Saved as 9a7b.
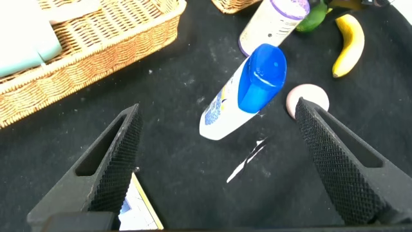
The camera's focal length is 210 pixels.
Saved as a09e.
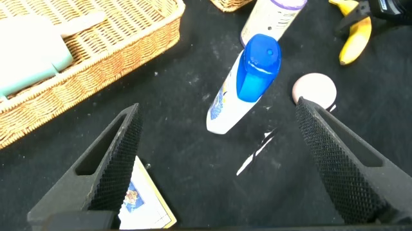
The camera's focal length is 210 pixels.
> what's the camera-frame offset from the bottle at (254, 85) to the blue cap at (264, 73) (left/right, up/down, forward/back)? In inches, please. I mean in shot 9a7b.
right: 0.3 inches, up: 0.4 inches and back: 0.1 inches
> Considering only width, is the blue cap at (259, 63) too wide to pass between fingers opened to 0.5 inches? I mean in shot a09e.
yes
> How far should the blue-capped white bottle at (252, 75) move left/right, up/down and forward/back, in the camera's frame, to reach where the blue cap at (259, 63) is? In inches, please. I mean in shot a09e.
right: 0.2 inches, up: 0.4 inches and back: 0.1 inches
